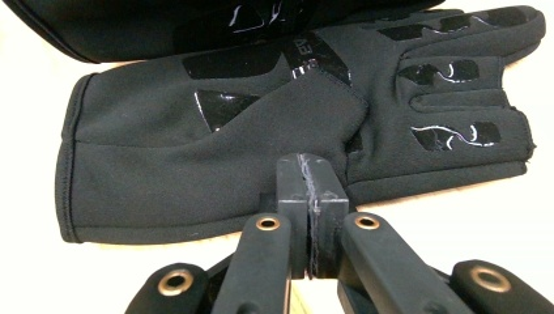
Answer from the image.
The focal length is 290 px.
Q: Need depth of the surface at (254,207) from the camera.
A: Roughly 4.5 in.
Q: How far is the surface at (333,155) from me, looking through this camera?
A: It's roughly 5.0 in from the lens.
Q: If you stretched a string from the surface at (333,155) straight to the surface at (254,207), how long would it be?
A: 1.7 in or so.
